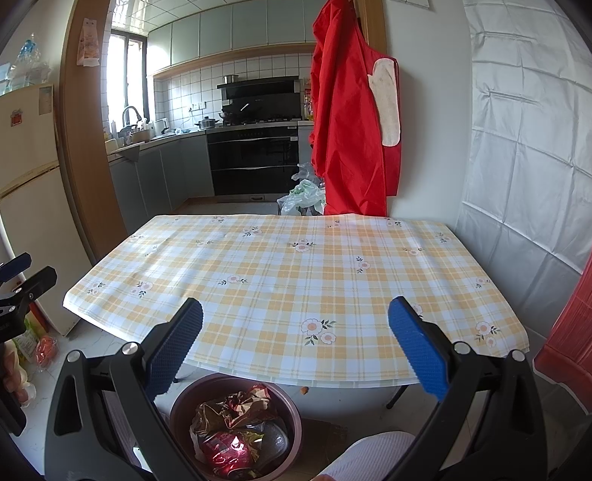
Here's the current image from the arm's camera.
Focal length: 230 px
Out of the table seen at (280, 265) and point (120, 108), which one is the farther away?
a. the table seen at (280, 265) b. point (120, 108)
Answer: b
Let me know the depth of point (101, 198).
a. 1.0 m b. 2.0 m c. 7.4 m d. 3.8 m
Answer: a
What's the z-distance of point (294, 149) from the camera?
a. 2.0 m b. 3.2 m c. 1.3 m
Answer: a
